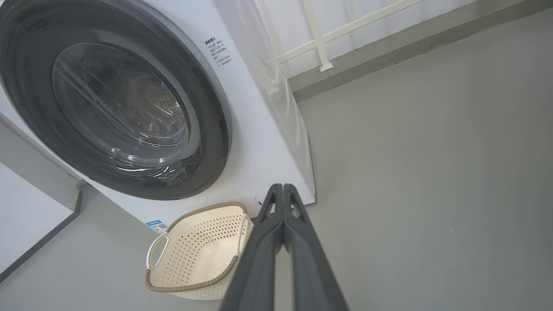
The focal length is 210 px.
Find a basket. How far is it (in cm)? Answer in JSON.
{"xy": [191, 273], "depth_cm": 61.4}
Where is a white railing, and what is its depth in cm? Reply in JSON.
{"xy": [321, 38], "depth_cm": 103.6}
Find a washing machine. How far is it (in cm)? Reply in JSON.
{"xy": [147, 93], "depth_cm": 43.8}
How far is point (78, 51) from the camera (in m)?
0.365
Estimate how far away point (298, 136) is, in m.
0.627
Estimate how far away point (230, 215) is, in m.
0.598
